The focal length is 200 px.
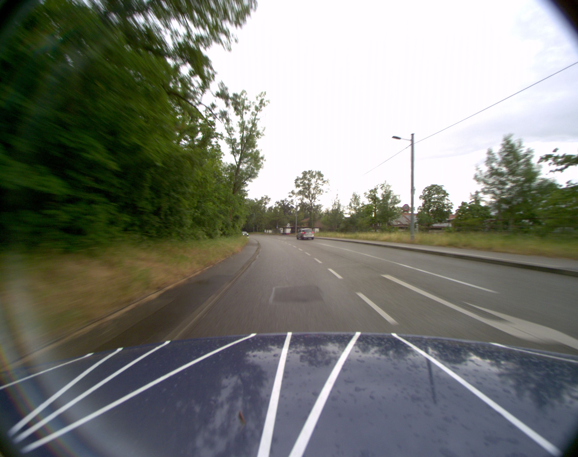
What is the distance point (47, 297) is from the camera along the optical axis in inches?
137

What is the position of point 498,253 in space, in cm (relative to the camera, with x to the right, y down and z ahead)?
(1029, 113, 1004)

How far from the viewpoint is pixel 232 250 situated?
39.5 feet

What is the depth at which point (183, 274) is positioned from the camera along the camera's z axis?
20.4 feet

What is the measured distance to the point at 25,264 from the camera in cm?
388

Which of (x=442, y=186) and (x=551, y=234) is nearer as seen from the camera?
(x=551, y=234)

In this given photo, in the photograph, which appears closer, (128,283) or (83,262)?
(128,283)

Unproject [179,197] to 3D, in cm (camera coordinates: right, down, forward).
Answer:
(-473, -143, 870)

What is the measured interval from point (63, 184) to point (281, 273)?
642 cm

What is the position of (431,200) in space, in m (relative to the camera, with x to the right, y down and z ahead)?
(37.03, -8.03, 53.11)

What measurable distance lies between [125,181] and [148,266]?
259cm

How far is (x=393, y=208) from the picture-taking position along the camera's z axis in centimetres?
2903

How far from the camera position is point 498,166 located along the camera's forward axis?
15620mm

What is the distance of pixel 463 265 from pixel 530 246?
16.4ft

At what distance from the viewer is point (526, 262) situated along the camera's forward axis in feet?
25.4

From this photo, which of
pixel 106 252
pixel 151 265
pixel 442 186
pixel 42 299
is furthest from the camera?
pixel 442 186

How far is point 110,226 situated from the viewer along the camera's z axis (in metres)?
5.93

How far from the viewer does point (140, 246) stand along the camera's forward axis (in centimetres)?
765

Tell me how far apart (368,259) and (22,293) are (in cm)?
1069

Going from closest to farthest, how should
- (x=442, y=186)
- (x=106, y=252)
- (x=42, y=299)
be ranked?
(x=42, y=299) < (x=106, y=252) < (x=442, y=186)

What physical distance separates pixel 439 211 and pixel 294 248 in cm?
5244

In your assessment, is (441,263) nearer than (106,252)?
No

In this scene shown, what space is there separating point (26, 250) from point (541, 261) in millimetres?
16427
